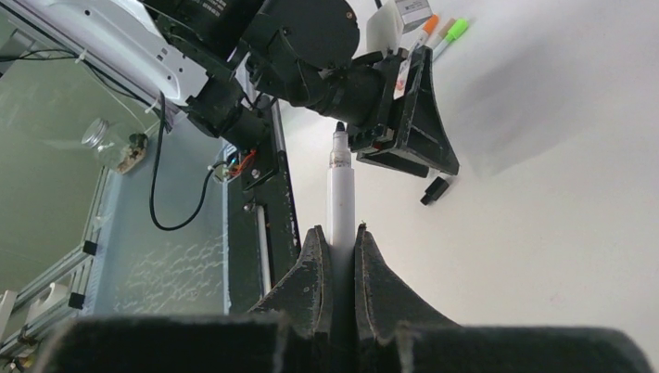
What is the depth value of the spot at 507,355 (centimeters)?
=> 3.2 cm.
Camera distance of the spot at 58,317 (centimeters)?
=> 77.9 cm.
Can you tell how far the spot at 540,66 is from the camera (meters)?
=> 0.423 m.
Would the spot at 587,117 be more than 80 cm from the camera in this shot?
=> No.
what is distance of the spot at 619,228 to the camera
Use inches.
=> 12.0 in.
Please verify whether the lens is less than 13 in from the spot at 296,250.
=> No.
